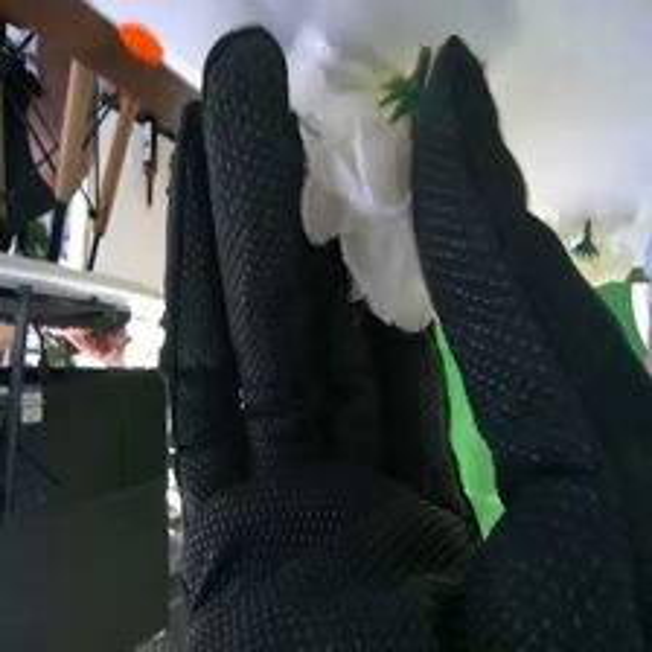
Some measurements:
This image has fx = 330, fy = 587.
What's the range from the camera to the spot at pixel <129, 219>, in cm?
I'd estimate 198.5 centimeters.
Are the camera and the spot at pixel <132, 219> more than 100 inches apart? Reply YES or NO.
NO
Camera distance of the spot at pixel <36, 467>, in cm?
Its depth is about 58.4 centimeters.
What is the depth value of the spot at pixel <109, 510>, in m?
It's 0.678 meters away.
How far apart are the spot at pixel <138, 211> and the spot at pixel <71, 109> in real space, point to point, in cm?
Best guess: 160.7 centimeters.
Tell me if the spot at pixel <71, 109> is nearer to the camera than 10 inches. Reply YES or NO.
NO
